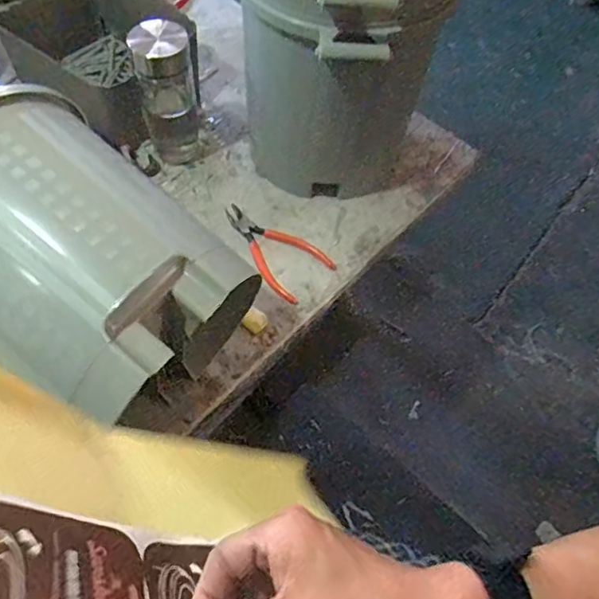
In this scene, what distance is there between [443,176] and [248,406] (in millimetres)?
675

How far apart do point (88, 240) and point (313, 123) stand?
31.2 cm

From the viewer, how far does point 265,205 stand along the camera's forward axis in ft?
2.359

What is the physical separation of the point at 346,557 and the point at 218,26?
88.2 centimetres

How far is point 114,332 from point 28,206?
11.7 centimetres

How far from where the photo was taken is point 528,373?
4.247 feet

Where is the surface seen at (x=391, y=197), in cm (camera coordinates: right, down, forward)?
(12.1, -13.7, 73.4)

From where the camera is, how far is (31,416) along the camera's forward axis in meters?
0.291

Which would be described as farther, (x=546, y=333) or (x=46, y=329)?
(x=546, y=333)

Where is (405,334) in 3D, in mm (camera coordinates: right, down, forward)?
(251, 80, 1351)

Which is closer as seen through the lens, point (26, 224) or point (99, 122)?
point (26, 224)

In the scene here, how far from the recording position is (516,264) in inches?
54.73

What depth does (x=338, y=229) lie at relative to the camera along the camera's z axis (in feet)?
2.328

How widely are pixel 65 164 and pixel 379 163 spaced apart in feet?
1.405

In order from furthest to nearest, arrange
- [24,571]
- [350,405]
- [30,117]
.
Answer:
[350,405] > [30,117] > [24,571]

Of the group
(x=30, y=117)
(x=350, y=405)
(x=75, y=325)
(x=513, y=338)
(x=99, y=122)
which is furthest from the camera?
(x=513, y=338)

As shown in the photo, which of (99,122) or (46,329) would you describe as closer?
(46,329)

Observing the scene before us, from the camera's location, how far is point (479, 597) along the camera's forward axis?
0.869 feet

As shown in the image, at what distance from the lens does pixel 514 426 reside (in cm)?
128.1

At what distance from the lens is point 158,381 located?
0.563 metres

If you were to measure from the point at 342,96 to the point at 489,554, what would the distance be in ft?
2.948

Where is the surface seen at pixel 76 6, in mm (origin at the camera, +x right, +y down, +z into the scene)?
(-335, -441, 786)

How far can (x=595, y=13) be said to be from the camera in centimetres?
206.1
